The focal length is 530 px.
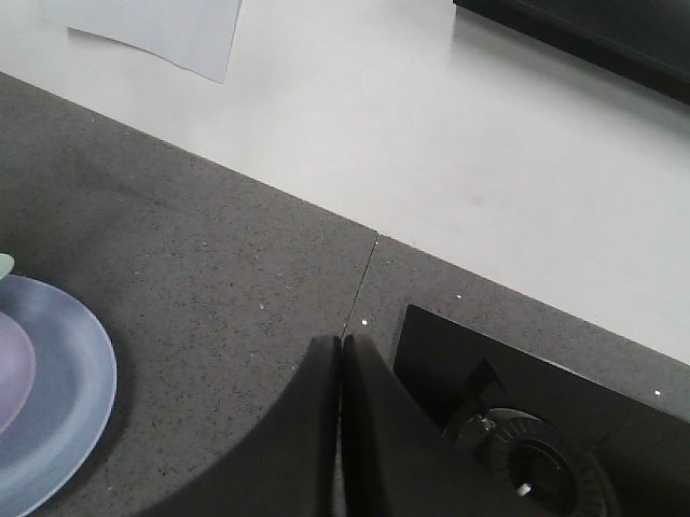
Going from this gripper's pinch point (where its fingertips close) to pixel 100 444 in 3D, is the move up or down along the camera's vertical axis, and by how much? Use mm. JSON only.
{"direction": "down", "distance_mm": 124}

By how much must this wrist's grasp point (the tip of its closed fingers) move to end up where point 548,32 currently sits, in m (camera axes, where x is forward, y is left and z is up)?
(0.274, -0.150, 0.179)

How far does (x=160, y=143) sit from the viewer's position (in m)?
0.665

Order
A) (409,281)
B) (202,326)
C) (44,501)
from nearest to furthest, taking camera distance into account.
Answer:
(44,501), (202,326), (409,281)

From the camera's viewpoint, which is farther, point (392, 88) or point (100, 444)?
point (392, 88)

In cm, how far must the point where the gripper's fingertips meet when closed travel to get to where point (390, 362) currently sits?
40.5

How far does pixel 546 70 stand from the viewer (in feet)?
1.552

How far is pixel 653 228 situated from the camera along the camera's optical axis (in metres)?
0.524

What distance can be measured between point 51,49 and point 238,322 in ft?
1.368

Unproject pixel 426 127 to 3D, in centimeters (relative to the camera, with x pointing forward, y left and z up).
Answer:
(56.2, -8.8, 11.4)

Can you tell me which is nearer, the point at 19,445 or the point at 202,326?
the point at 19,445

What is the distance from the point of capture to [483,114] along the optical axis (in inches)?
21.21

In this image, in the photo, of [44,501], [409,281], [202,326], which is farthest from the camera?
[409,281]

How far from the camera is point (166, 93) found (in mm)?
633

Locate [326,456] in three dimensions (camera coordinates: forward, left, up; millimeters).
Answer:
(72, 2, -30)

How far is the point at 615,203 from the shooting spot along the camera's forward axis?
20.79 inches

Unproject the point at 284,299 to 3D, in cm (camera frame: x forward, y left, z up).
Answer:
(55.0, 6.1, -6.7)

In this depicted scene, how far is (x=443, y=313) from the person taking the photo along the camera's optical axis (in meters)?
0.590

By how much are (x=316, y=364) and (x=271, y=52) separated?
1.711 ft

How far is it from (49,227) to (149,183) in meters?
0.119

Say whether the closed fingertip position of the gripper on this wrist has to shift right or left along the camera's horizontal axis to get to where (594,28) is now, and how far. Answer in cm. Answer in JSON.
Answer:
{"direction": "right", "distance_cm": 17.7}

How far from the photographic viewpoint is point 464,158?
574mm

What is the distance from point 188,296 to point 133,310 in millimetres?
52

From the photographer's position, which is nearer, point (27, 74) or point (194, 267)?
point (194, 267)

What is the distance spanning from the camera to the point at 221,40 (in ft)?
1.839

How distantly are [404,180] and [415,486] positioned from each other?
0.563 metres

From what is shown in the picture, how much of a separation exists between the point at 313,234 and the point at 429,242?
147 millimetres
